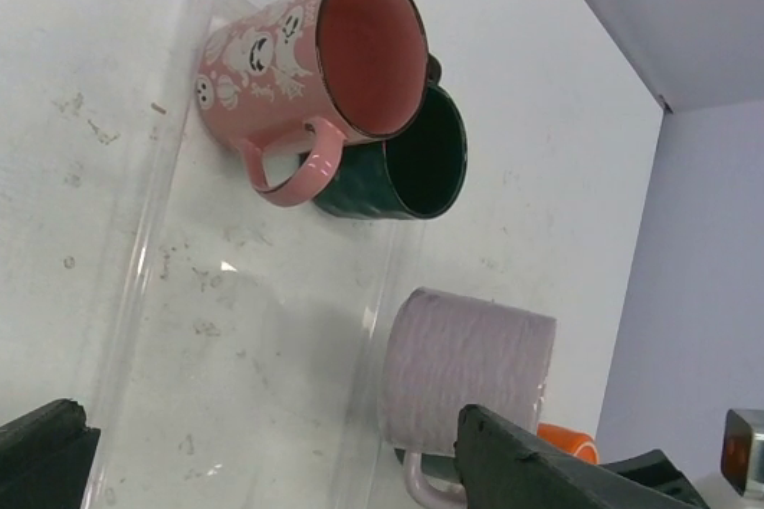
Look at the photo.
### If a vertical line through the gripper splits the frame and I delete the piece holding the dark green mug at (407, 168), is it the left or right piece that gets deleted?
Right.

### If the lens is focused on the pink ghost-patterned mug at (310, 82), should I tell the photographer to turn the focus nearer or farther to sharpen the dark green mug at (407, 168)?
Farther.

